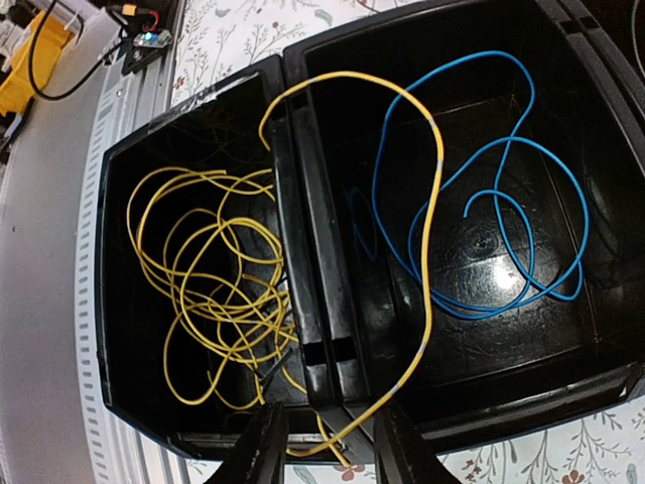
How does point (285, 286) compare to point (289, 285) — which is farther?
point (285, 286)

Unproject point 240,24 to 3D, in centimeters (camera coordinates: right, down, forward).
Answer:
(-7.8, -20.0, 27.1)

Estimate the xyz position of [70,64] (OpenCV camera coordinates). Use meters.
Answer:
(-0.454, -0.314, 0.441)

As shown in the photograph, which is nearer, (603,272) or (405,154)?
(603,272)

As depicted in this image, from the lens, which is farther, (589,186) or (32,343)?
(32,343)

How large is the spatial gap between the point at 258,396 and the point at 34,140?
0.567 metres

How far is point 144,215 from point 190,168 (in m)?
0.041

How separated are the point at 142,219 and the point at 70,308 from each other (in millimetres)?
206

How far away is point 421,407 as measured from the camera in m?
0.130

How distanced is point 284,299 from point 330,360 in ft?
0.296

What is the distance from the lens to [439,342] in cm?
15.5

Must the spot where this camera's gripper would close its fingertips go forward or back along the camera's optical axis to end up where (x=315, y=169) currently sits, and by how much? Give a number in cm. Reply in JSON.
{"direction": "forward", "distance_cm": 1.9}

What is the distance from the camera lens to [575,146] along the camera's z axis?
0.116 m

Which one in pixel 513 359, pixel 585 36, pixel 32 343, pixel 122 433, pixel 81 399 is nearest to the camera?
pixel 585 36

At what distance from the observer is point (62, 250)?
296 mm

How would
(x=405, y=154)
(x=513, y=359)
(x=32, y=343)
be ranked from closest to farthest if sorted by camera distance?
(x=513, y=359)
(x=405, y=154)
(x=32, y=343)

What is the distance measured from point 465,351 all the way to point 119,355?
0.166 m

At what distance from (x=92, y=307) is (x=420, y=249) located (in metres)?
0.278

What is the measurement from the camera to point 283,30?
0.811 ft

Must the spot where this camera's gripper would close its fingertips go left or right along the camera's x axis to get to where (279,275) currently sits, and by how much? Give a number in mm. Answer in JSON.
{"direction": "left", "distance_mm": 26}

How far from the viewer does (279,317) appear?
0.578 ft

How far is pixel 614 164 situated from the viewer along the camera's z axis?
0.091 metres

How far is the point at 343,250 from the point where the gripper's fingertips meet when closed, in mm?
50

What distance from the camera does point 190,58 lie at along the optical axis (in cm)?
28.4

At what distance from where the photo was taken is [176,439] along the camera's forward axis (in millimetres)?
148

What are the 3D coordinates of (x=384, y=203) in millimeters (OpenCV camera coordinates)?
(32, -19, 179)

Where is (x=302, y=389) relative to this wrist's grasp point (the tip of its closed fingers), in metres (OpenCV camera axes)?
(-0.013, 0.028, 0.080)
